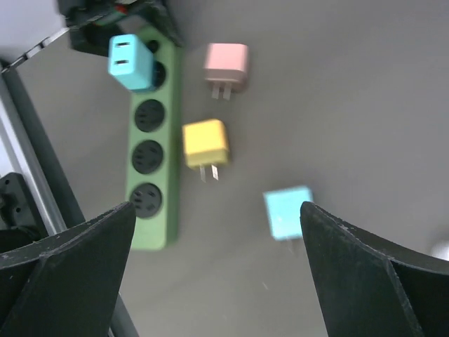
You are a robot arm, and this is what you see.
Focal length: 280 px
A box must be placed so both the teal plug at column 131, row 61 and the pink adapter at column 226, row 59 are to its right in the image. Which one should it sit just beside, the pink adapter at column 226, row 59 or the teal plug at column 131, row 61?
The teal plug
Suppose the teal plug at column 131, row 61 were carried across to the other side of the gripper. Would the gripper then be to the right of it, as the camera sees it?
No
